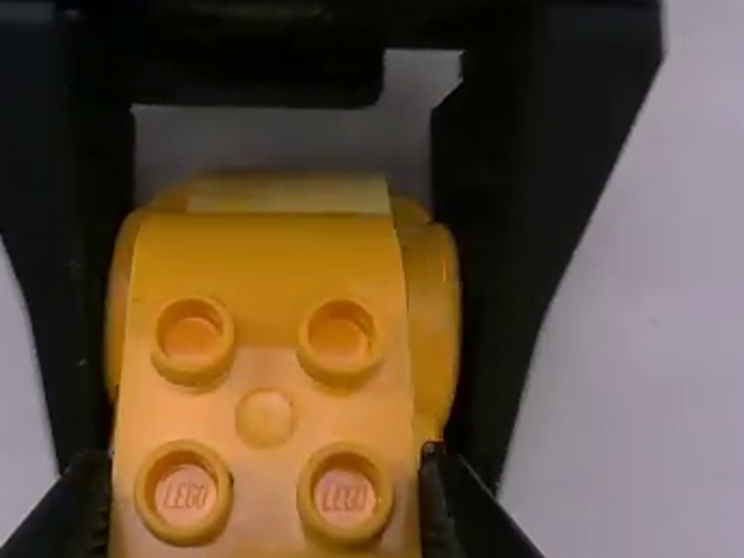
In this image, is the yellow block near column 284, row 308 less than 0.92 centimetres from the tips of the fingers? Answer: no
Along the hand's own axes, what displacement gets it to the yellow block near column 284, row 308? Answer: right 0.2 centimetres, up 2.0 centimetres and forward 0.8 centimetres
